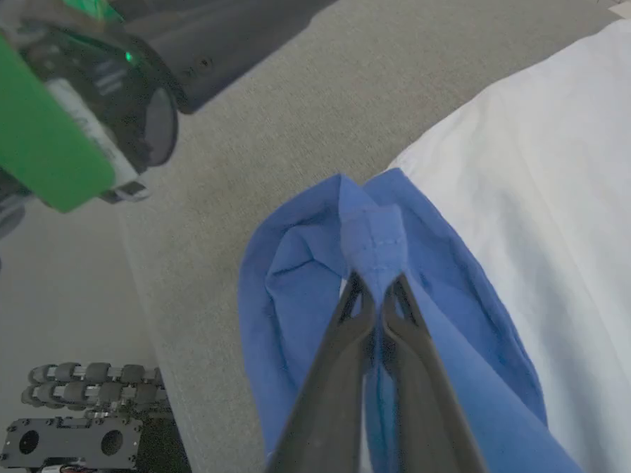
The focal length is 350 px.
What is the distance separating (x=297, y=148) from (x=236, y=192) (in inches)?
1.99

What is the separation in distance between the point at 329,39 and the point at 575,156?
20.9cm

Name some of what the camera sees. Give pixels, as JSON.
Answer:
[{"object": "stitched blue cuff", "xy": [373, 234]}]

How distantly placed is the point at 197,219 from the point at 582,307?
22.7 centimetres

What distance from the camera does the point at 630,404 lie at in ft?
0.43

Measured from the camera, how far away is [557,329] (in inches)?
5.96

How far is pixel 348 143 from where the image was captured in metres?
0.23

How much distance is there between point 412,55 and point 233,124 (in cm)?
14.4

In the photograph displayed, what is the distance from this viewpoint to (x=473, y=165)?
200mm

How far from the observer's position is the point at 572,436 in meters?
0.13

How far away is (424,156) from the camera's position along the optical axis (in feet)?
0.69

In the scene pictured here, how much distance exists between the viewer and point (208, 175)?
0.25m

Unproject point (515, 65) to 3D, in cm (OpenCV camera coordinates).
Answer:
(14.4, -12.4, 23.3)

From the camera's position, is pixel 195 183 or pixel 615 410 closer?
pixel 615 410

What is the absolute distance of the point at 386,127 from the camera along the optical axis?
0.23 meters

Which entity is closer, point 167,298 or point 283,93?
point 167,298

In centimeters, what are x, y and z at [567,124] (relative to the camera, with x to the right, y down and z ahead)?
(15.9, -7.1, 20.0)

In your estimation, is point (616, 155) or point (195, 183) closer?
point (616, 155)
